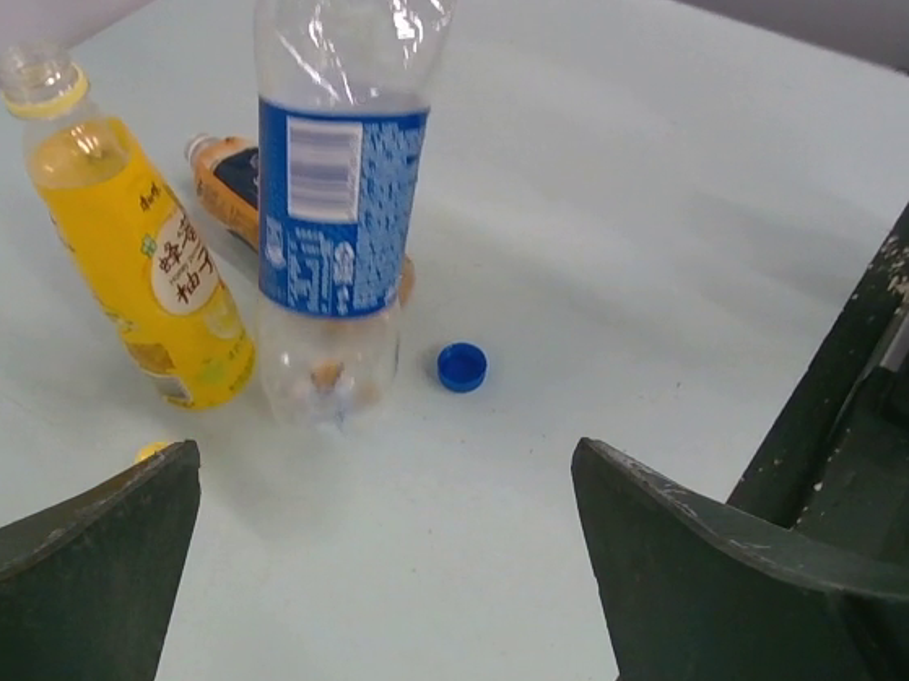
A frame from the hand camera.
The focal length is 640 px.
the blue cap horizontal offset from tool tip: Right: 4.5 cm
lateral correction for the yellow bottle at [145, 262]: Left
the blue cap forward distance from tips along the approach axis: 18.1 cm
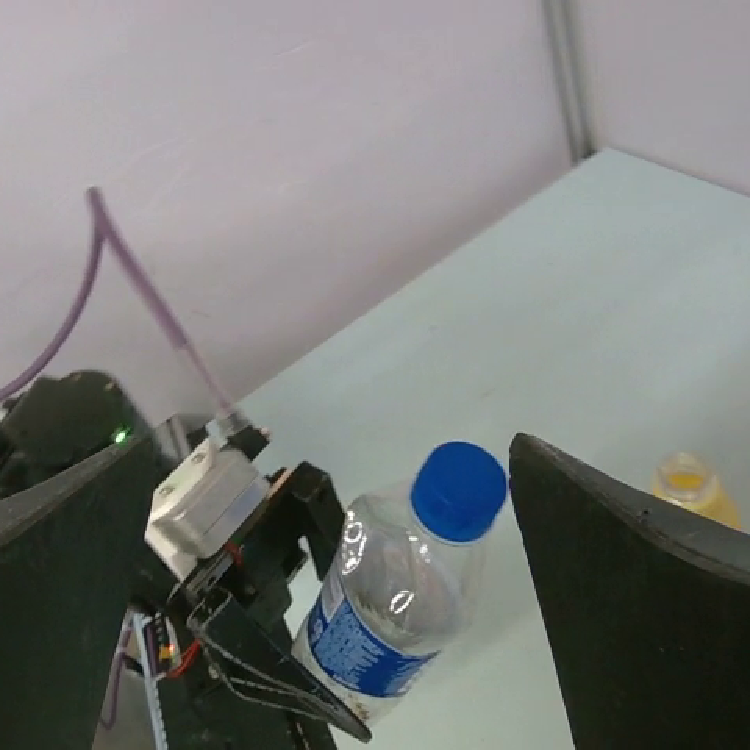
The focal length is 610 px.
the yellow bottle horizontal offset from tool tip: Right: 18.8 cm
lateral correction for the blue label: Right
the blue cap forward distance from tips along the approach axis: 1.9 cm
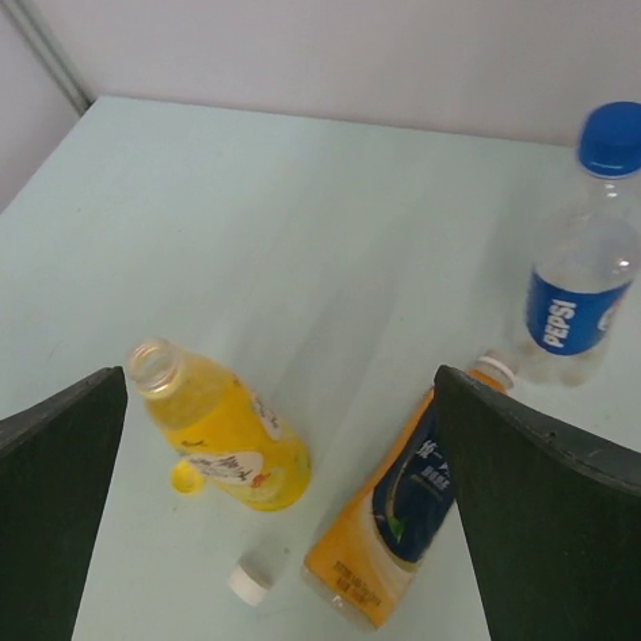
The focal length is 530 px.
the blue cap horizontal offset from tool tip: Right: 14.9 cm
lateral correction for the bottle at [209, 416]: Left
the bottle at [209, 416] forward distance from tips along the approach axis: 5.9 cm
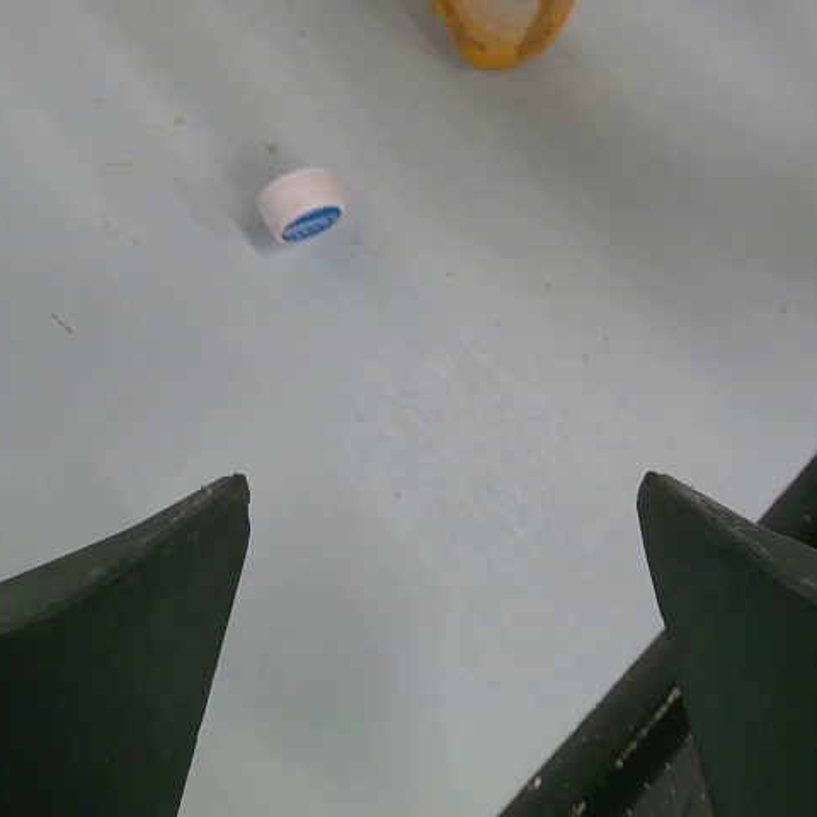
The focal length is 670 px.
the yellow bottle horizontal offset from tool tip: Right: 2.1 cm
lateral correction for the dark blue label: Left
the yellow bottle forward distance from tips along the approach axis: 20.7 cm
